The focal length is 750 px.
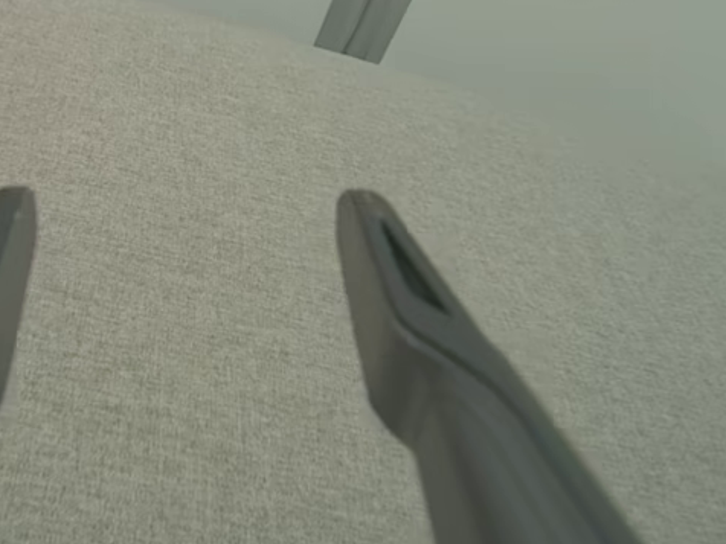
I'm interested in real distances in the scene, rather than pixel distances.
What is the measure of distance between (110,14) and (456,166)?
0.199m

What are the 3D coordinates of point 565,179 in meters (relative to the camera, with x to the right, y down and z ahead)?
(0.103, -0.050, 0.425)

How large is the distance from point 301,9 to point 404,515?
1.979 feet

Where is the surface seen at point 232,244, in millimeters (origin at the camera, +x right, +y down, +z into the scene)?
(-46, -9, 270)

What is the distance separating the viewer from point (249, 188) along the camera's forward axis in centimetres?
29.9

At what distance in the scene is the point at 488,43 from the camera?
80.2 cm

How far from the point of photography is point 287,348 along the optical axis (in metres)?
0.247

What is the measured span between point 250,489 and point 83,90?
188 mm

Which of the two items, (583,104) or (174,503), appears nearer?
(174,503)

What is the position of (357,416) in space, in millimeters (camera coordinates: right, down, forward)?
(-3, 44, 241)

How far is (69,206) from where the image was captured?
0.247 metres

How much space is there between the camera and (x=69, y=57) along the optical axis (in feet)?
1.048

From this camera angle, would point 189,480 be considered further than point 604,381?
No

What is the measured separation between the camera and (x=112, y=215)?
0.253m

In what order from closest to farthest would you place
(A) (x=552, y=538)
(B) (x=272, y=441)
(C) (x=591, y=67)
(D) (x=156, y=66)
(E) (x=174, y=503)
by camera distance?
(A) (x=552, y=538)
(E) (x=174, y=503)
(B) (x=272, y=441)
(D) (x=156, y=66)
(C) (x=591, y=67)

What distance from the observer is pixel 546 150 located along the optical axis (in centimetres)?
45.0

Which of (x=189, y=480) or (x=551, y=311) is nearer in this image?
(x=189, y=480)

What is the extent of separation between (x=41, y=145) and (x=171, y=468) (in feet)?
0.451

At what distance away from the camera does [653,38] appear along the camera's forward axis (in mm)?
837

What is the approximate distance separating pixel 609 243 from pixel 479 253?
0.083 meters

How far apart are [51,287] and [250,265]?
7.3 cm

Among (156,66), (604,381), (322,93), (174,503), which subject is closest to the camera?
(174,503)

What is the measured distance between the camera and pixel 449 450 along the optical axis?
78 mm
